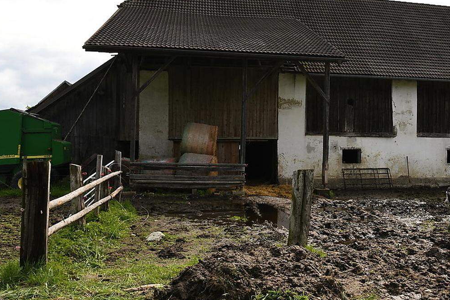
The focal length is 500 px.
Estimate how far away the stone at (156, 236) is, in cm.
747.7
